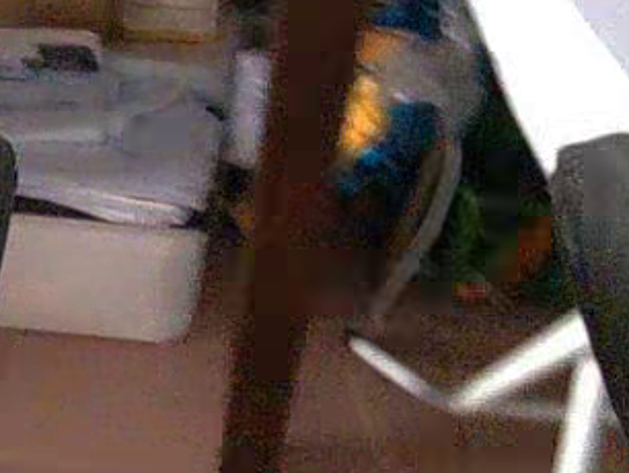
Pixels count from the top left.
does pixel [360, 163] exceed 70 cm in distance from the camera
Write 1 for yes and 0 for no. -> 1
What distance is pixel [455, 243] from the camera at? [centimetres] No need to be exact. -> 111 cm
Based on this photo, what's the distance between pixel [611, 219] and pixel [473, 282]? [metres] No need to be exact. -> 1.08 m
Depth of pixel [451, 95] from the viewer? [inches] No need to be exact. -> 36 in
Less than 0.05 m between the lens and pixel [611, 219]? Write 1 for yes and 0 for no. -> 0
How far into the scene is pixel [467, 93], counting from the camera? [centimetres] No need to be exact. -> 92 cm
